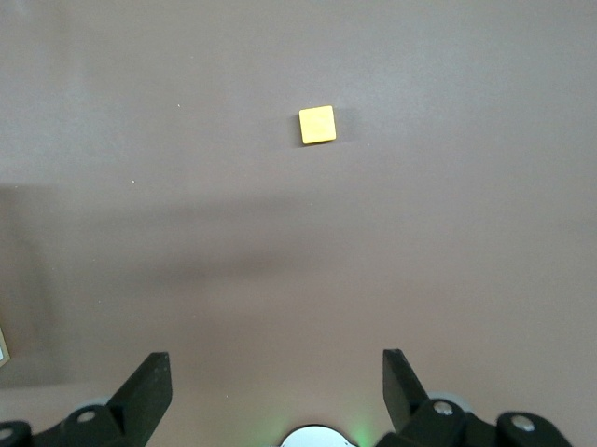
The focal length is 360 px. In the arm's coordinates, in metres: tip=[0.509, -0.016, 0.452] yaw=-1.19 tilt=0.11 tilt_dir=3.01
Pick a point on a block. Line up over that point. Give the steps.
Block: at (317, 124)
Going straight down, the gripper lands at: (306, 202)
Offset right in the picture ~ 0.020 m
Offset up in the picture ~ 0.127 m
Picture right, in the arm's axes = (cos(yaw), sin(yaw)) = (cos(-1.19), sin(-1.19)) = (0.372, -0.928)
Picture up, in the arm's axes = (-sin(yaw), cos(yaw)) = (0.928, 0.372)
Move = offset right * picture right + offset up * picture up = 0.020 * (0.372, -0.928) + 0.127 * (0.928, 0.372) = (0.125, 0.029) m
Target = tip + move = (0.509, -0.016) + (0.125, 0.029) = (0.634, 0.013) m
Length of the move = sqrt(0.125**2 + 0.029**2) = 0.128 m
Lined up to begin with (within 0.02 m)? 0.128 >= 0.02, so no
